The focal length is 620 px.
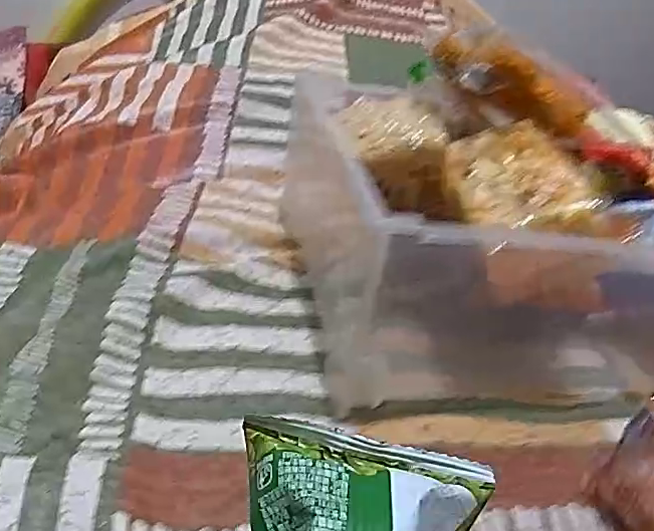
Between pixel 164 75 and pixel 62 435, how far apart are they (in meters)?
0.347

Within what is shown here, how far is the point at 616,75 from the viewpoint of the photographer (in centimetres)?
191.2

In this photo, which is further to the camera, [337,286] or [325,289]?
[325,289]

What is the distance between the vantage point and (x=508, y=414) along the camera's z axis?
0.721ft

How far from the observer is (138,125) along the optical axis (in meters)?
0.403

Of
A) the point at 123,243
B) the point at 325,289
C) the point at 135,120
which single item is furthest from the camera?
the point at 135,120

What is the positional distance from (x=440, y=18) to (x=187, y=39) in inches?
10.75

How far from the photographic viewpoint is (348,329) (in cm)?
20.1

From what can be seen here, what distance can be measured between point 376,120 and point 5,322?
167 mm

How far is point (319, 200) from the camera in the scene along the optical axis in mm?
249

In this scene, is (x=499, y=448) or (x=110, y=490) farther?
(x=499, y=448)

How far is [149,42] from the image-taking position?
566 millimetres

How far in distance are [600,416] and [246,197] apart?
0.220 metres

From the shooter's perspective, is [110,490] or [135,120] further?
[135,120]

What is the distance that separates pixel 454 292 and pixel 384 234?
0.109ft

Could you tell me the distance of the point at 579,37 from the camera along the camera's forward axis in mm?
1794

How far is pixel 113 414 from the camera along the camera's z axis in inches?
7.81

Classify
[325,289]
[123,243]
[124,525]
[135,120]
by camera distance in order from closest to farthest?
[124,525] < [325,289] < [123,243] < [135,120]

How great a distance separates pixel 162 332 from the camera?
23.6 cm

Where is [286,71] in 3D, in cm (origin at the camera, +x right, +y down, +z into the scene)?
(-3.3, -16.2, 49.6)

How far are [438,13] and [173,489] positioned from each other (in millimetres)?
618

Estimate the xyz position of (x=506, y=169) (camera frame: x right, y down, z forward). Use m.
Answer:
(0.067, -0.038, 0.226)

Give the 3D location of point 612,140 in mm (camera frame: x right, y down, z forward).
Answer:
(132, -65, 267)
